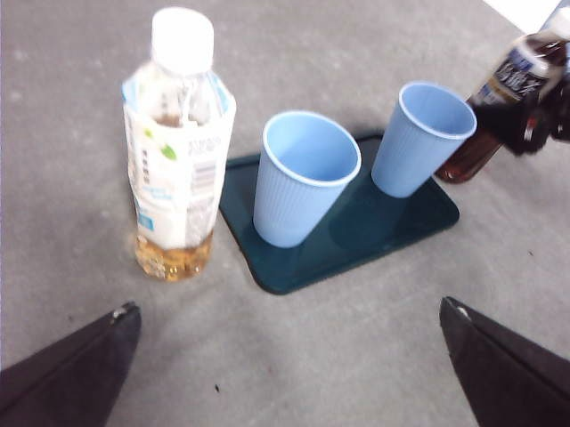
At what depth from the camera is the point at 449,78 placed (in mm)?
690

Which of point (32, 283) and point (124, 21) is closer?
point (32, 283)

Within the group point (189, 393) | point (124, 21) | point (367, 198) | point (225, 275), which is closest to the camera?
point (189, 393)

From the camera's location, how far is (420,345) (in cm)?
37.2

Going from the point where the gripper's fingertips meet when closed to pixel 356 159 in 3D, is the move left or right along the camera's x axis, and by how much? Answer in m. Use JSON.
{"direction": "right", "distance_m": 0.053}

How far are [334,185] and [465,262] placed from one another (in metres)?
0.224

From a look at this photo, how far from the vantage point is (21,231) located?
0.340 meters

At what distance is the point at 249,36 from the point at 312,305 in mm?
433

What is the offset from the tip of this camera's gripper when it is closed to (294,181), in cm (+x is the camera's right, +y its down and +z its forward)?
(0.1, -5.5, 18.1)

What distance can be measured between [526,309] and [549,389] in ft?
1.352

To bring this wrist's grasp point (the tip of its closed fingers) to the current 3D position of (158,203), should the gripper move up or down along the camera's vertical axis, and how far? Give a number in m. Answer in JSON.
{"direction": "up", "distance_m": 0.037}

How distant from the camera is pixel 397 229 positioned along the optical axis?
445mm

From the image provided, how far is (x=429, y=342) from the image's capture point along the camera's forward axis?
0.376m

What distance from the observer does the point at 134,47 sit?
52.4cm

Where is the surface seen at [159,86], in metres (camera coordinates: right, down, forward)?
(-0.071, -0.069, 0.219)

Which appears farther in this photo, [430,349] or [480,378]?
[430,349]

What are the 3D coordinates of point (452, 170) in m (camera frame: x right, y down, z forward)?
(0.201, -0.055, 0.507)

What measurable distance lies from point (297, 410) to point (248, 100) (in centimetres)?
36.9

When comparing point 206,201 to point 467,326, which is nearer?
point 467,326

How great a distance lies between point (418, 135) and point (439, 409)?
0.246 m

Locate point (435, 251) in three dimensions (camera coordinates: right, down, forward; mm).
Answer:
(159, 41, 446)

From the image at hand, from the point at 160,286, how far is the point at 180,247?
5.6 cm

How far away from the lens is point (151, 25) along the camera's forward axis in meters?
0.561

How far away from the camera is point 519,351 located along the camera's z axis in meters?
0.087

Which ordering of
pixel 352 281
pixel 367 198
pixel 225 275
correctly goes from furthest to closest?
pixel 367 198
pixel 352 281
pixel 225 275

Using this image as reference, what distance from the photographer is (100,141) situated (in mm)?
418

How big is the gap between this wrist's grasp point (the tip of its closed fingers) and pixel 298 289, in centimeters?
25.2
